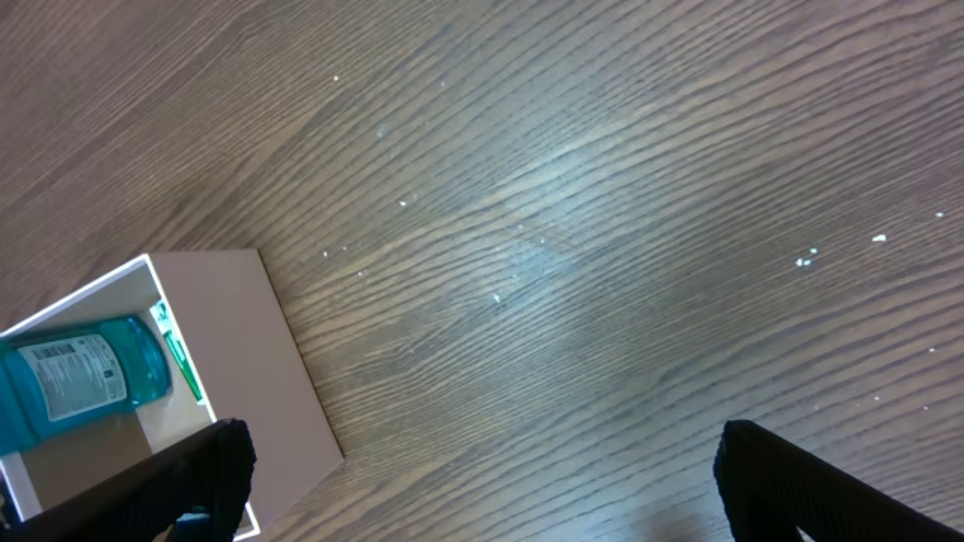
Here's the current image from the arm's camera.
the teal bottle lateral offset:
left: 296 mm
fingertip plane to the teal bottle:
222 mm
